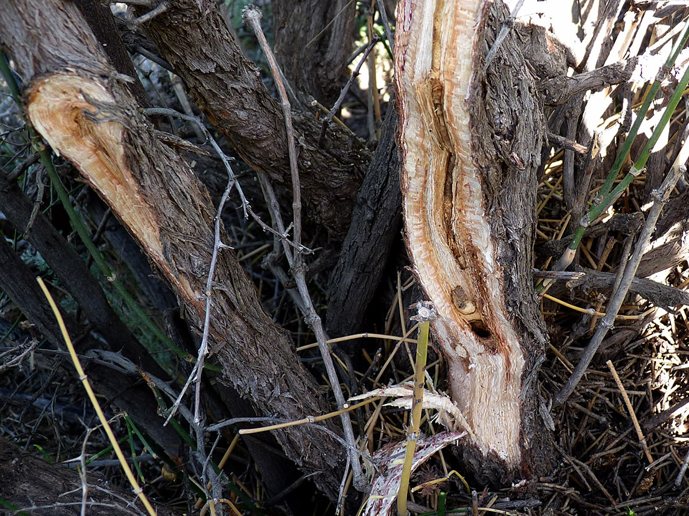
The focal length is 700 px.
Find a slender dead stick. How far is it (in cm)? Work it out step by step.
Position in the image: (300, 262)
Edges: (251, 6), (361, 488)
Span in the image = √((361 - 251)² + (488 - 6)²) = 494 px
Real span ≈ 31.5 cm
Distance from the camera = focal length × real span / span in the image = 700 × 31.5 / 494 = 44.6 cm
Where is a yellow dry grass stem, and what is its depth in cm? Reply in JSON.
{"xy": [111, 434], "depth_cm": 33.0}
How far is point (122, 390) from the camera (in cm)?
50.9
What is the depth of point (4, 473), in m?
0.393
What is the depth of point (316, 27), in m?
0.632
